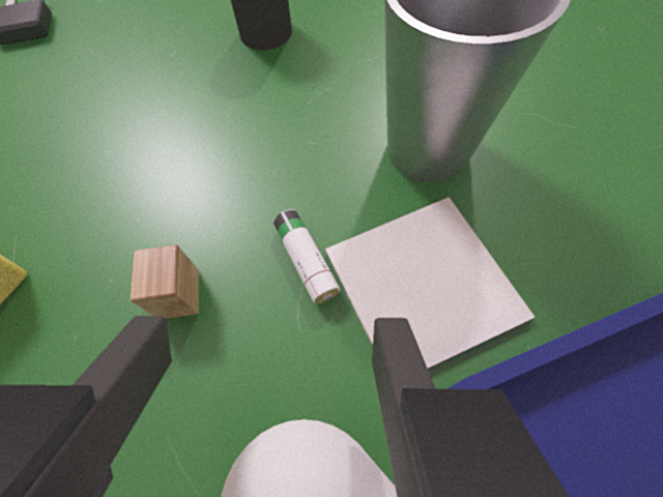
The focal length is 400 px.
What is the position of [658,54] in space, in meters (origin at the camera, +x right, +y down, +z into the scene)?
(0.210, -0.126, 0.265)

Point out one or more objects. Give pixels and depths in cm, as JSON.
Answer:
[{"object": "cup", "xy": [455, 75], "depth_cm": 15.2}, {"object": "battery", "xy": [306, 257], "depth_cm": 19.3}, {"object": "tile", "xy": [429, 282], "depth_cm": 19.6}, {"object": "tray", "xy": [646, 393], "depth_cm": 17.3}, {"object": "block", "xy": [165, 282], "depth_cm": 17.2}, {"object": "plug", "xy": [20, 22], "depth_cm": 28.7}]

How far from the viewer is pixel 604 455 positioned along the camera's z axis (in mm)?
163

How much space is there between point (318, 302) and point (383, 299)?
0.032 meters

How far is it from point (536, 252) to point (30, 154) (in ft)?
1.009

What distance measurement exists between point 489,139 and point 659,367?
0.140 meters

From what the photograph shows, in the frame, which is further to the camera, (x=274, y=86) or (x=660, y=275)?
(x=274, y=86)

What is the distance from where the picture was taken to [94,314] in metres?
0.198

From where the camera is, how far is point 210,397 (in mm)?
179

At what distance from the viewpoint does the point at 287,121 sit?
25.1 centimetres

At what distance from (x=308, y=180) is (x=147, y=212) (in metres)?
0.095

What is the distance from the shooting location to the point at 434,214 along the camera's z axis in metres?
0.212

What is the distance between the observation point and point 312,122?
0.250 meters

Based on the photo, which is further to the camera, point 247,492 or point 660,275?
point 660,275

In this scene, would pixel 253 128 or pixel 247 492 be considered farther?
pixel 253 128

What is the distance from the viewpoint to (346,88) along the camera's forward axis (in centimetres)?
26.2

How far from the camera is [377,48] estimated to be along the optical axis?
278mm

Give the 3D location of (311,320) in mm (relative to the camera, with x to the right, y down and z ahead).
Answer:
(-10, 35, 194)
